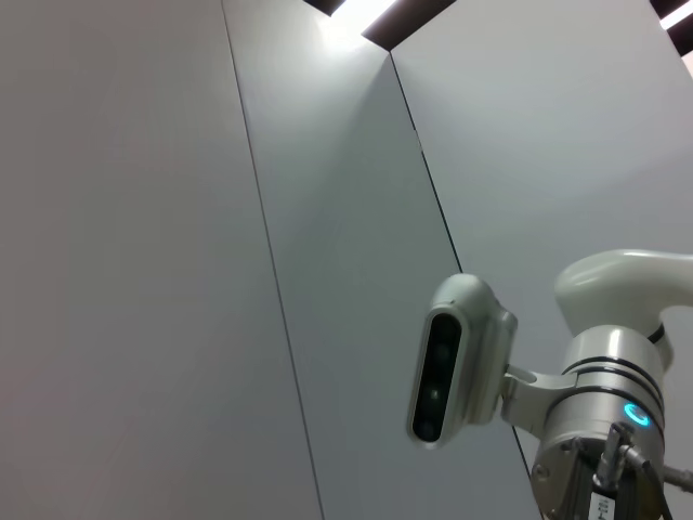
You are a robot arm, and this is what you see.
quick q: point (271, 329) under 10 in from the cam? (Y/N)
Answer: N
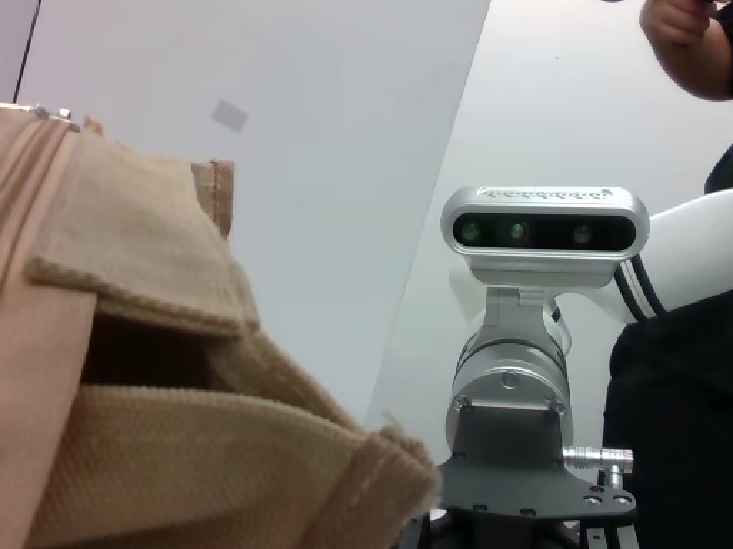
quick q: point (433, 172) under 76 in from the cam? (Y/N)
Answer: Y
